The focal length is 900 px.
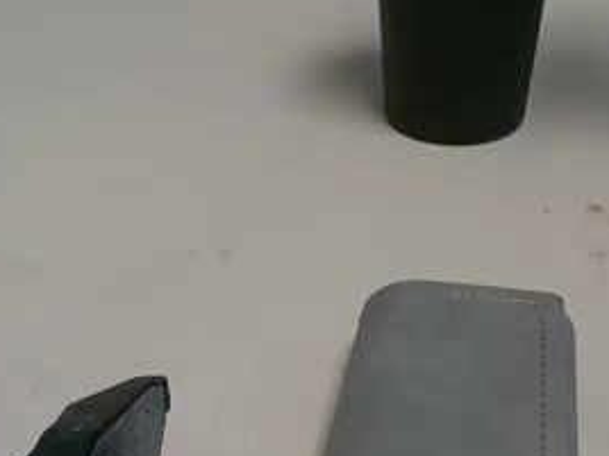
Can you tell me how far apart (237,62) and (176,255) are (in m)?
0.168

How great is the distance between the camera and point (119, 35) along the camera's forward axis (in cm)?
49.1

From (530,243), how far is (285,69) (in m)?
0.180

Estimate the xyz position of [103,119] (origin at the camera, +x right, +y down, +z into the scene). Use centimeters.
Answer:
(-8.9, -4.8, 40.5)

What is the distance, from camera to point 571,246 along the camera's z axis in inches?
11.95

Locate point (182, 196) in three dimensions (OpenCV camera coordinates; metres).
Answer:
(-0.046, -0.011, 0.345)

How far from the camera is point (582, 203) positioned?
325mm

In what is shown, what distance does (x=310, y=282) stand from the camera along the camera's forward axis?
0.294m

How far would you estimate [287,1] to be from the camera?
0.524 metres

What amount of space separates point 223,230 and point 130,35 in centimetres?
20.7

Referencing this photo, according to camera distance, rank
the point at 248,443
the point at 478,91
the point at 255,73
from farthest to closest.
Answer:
the point at 255,73
the point at 478,91
the point at 248,443

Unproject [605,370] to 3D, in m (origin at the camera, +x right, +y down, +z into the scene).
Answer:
(0.087, 0.041, 0.249)

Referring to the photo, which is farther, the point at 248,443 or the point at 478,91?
the point at 478,91

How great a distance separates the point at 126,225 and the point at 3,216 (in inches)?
1.91

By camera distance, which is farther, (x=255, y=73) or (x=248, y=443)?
(x=255, y=73)

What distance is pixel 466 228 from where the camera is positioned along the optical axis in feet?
1.038

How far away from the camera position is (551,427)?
200 millimetres

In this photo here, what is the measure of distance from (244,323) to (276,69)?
7.69 inches

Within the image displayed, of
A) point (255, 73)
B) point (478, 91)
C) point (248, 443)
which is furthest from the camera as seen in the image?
point (255, 73)

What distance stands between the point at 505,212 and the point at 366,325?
11.0 centimetres

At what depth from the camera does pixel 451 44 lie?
34.3 centimetres

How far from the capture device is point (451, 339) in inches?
8.80
